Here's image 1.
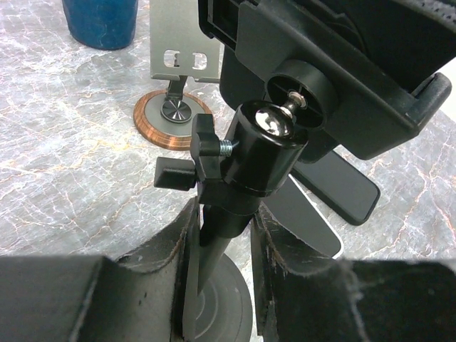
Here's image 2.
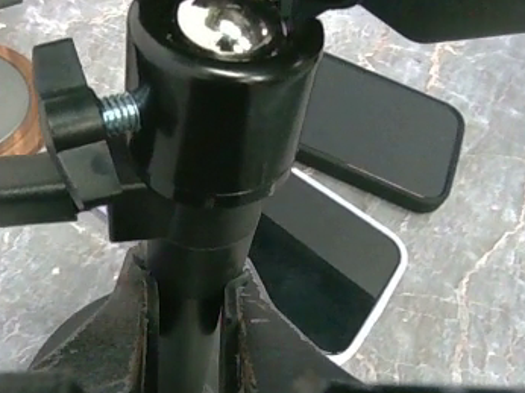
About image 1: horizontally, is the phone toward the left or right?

right

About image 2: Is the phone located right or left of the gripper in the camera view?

right

